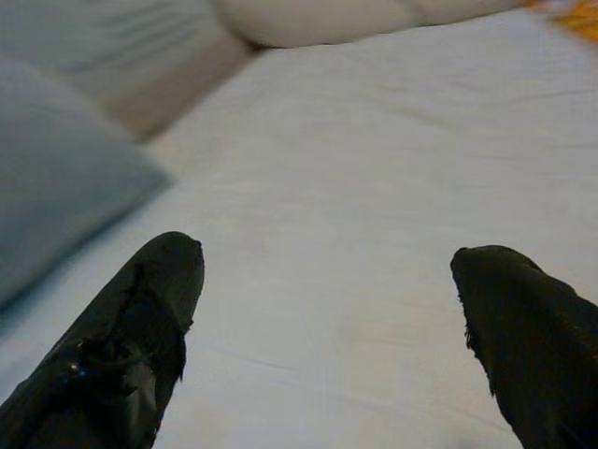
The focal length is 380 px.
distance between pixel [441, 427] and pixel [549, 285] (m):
0.15
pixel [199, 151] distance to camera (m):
0.55
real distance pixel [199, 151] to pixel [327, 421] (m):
0.44
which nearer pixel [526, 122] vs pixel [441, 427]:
pixel [441, 427]
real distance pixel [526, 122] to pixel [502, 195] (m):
0.16
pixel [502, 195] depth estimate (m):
0.34
